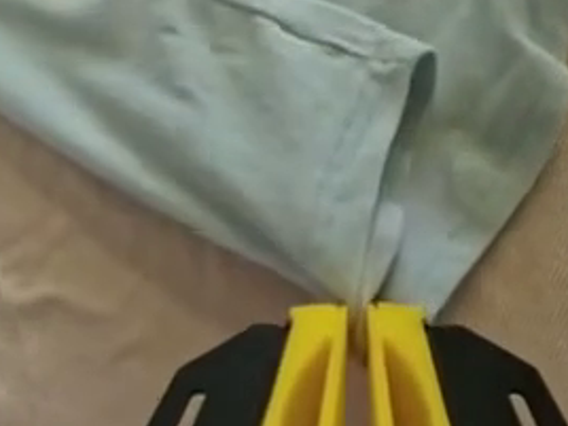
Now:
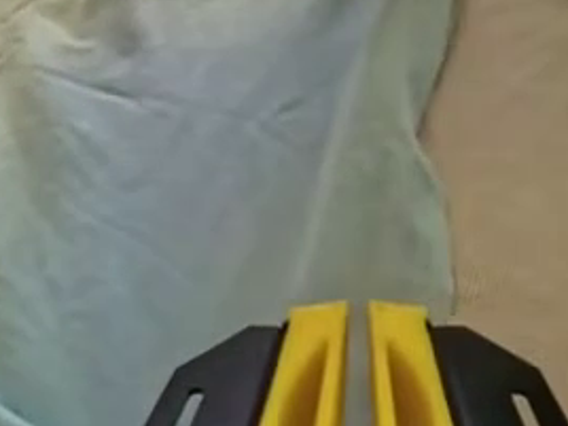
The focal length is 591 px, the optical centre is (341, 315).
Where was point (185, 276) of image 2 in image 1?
out of view
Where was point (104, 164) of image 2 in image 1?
out of view
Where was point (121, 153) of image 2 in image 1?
out of view
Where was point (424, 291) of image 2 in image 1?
out of view
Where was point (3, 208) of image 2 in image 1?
out of view
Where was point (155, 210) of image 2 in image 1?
out of view
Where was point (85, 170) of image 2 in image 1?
out of view
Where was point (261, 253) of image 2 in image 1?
out of view
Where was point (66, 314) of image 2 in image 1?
out of view
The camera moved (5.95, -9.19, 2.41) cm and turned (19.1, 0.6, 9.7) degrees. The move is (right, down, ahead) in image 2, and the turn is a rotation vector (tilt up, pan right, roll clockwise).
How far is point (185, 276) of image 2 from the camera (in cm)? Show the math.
Match in image 1: out of view, so can't triangulate
Depth: about 23.9 cm
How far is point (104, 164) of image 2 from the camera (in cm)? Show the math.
Match in image 1: out of view, so can't triangulate
Depth: about 26.5 cm
